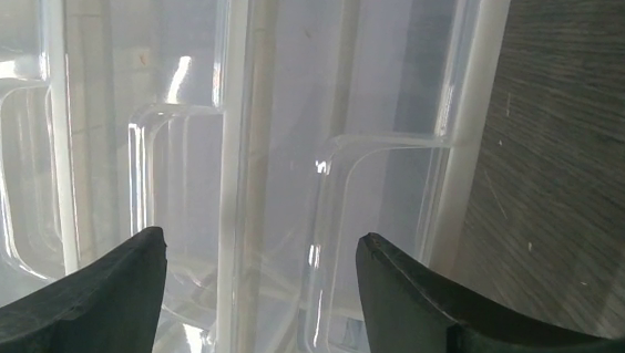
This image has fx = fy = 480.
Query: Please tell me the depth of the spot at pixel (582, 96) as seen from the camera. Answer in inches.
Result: 6.7
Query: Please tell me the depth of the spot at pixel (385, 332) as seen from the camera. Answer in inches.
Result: 4.6
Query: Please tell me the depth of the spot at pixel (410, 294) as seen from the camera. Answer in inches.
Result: 3.8
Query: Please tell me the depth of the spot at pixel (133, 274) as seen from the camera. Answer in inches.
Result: 4.3
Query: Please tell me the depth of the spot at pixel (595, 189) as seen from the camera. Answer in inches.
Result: 6.2
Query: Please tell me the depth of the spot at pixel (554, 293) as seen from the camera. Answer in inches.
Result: 6.8
